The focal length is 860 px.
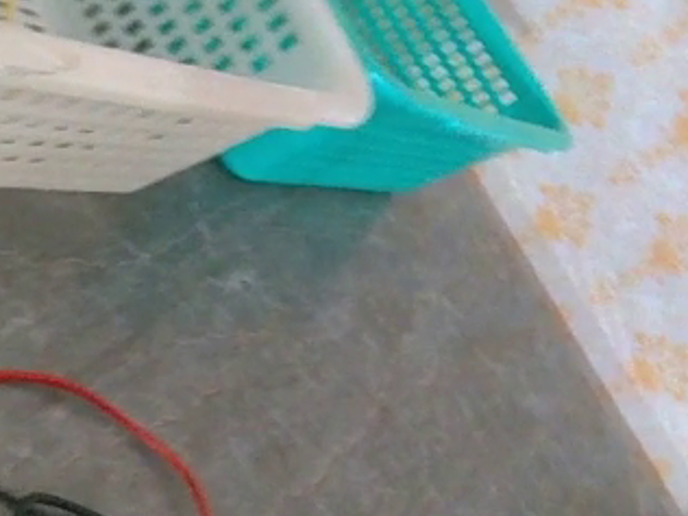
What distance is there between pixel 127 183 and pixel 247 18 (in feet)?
0.275

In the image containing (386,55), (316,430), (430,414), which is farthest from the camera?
(386,55)

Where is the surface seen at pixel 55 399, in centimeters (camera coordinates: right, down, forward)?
(-9.6, 4.7, 27.4)

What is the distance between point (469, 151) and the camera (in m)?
0.512

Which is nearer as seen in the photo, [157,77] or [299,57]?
[157,77]

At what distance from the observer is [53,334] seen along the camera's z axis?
289 millimetres

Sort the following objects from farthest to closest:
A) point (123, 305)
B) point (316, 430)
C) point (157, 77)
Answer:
1. point (316, 430)
2. point (123, 305)
3. point (157, 77)

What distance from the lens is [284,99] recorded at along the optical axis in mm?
278

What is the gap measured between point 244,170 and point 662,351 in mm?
422

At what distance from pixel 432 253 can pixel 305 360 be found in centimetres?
20.1

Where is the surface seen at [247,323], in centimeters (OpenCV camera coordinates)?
(-4.4, 2.9, 38.2)

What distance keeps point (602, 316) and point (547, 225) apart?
0.087m

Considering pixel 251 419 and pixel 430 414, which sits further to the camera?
pixel 430 414

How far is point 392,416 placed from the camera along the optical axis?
43.2 cm

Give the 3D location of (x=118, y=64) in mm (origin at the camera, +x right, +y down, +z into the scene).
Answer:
(-57, -49, 213)

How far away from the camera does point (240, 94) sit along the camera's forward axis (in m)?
0.257

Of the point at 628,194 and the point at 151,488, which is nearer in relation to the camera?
the point at 151,488

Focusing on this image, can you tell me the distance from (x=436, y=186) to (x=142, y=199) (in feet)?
1.065

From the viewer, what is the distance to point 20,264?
0.296m

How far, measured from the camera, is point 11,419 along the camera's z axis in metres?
0.256

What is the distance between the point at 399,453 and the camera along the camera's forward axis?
1.366 ft

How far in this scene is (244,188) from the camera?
17.52 inches

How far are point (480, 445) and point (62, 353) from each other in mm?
272
